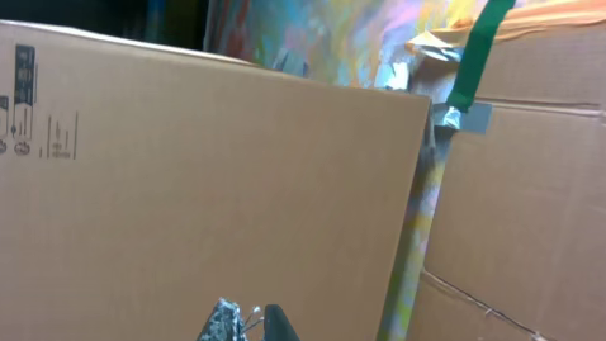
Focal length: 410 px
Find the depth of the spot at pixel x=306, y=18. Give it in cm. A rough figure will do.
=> 112 cm.
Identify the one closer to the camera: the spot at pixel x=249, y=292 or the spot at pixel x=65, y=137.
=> The spot at pixel x=65, y=137.
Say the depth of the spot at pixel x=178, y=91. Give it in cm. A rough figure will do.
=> 50 cm.
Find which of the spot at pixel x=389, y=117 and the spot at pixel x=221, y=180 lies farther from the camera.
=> The spot at pixel x=389, y=117.
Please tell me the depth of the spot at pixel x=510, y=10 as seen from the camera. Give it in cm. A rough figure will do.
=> 61 cm.
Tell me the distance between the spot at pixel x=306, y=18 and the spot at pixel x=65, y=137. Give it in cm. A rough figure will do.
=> 82 cm.
